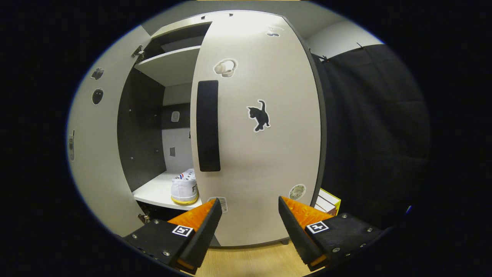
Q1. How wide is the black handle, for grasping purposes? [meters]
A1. 0.028

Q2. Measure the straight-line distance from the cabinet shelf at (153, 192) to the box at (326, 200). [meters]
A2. 0.538

